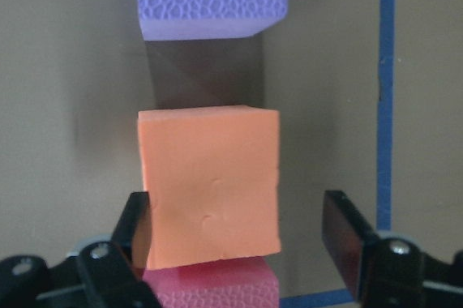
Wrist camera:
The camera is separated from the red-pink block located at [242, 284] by 16.6 cm.
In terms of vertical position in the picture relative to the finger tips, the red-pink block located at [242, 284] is further down.
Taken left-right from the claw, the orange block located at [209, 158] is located 1.2 cm left.
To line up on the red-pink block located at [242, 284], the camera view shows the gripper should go down.
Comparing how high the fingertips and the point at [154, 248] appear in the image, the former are higher.
